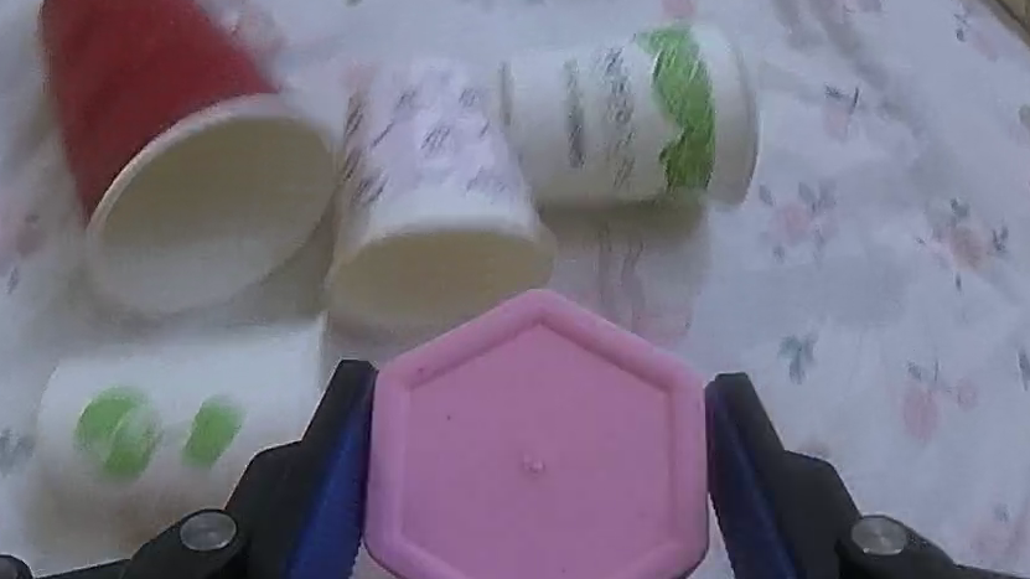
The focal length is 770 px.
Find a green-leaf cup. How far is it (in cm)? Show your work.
Location: (631, 132)
Endpoints: (505, 126), (758, 110)
Apparent size = √((758 − 505)² + (126 − 110)²) = 254 px
Physical size ≈ 8.6 cm
Distance from the camera = focal length × physical size / apparent size = 770 × 8.6 / 254 = 26.1 cm
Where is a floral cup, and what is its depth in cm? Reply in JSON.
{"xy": [433, 194], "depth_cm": 21.4}
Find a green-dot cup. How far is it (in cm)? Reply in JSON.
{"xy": [154, 429], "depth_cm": 16.9}
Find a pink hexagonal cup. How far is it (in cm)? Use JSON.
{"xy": [538, 472], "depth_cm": 10.2}
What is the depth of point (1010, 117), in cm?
36.3
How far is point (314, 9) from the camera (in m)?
0.316
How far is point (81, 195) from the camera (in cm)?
20.0
